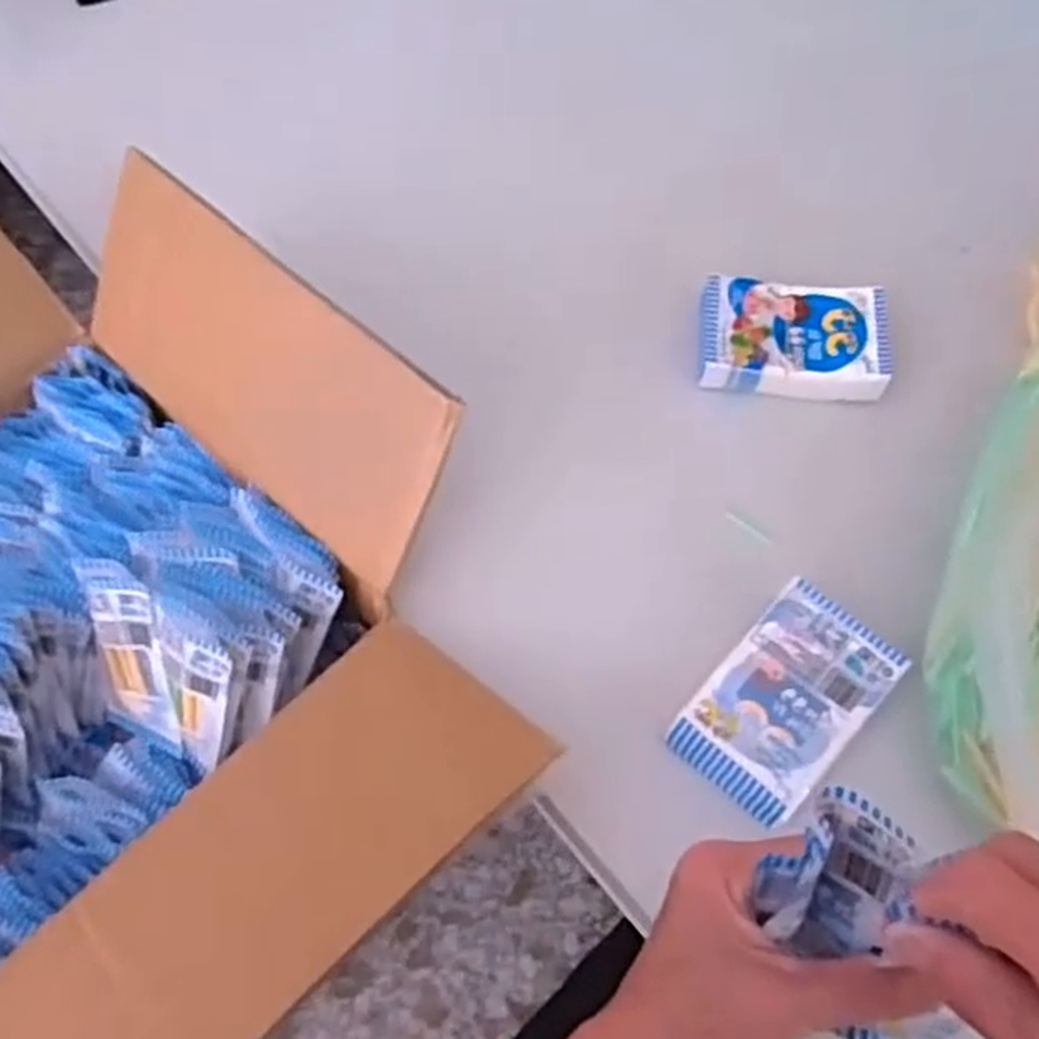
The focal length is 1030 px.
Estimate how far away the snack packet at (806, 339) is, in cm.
59.1
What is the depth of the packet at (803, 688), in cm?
49.4
